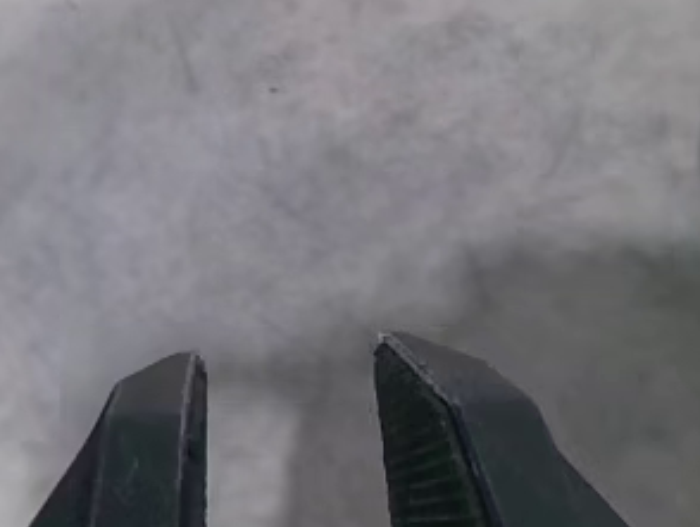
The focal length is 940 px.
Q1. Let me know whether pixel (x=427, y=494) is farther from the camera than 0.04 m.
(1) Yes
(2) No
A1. 1

